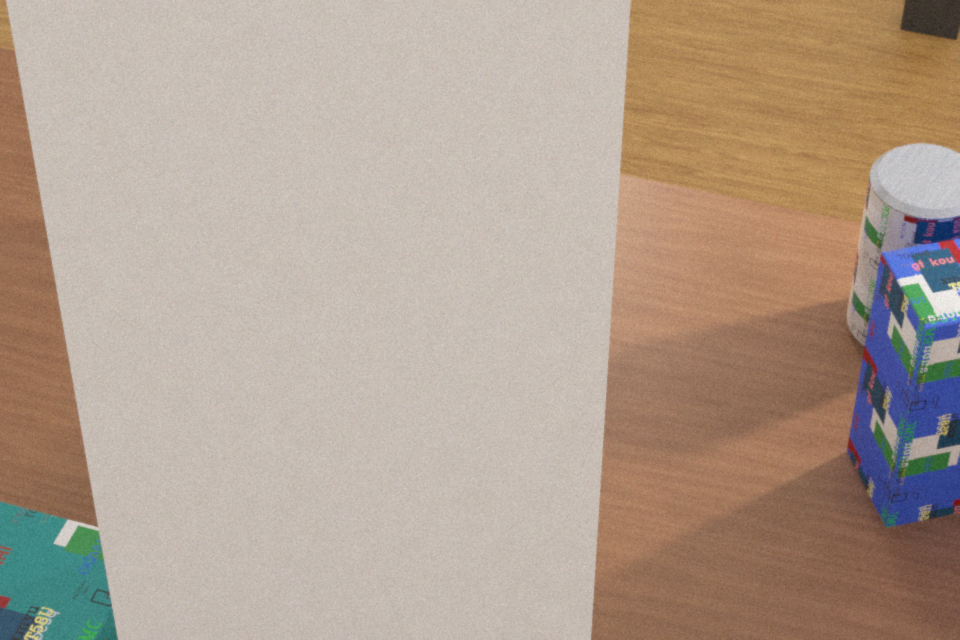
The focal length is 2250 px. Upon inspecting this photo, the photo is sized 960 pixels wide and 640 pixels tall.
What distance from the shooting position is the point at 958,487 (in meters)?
1.256

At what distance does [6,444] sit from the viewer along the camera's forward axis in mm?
1309

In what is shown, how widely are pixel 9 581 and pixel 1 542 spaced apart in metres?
0.027

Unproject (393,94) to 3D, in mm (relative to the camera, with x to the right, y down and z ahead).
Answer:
(-28, -74, 733)

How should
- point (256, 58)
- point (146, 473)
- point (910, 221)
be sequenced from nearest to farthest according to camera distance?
point (256, 58) → point (146, 473) → point (910, 221)

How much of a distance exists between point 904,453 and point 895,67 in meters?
1.914

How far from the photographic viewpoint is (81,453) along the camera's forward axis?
1.304 metres

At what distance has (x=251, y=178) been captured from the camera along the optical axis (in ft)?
2.491

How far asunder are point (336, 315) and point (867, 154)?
2.206 meters

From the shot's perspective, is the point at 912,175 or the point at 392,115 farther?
the point at 912,175

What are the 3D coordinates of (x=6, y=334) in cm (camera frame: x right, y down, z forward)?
(-29.0, 0.9, 137.4)

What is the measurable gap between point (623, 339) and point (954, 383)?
0.245m

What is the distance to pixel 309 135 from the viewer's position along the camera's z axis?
0.746 meters

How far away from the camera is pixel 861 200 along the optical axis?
2.862 meters

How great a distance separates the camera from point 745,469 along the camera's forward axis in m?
1.297

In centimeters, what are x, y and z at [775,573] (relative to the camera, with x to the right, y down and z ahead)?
(16.3, 14.0, 124.2)

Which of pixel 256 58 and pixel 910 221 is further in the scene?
pixel 910 221

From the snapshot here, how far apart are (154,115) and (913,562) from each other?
0.647 metres

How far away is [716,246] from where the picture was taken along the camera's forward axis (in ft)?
4.705

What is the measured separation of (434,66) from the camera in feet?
2.380

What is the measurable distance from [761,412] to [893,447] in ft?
0.382

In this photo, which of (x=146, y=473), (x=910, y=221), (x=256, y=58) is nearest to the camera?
(x=256, y=58)

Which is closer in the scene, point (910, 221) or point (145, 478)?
point (145, 478)
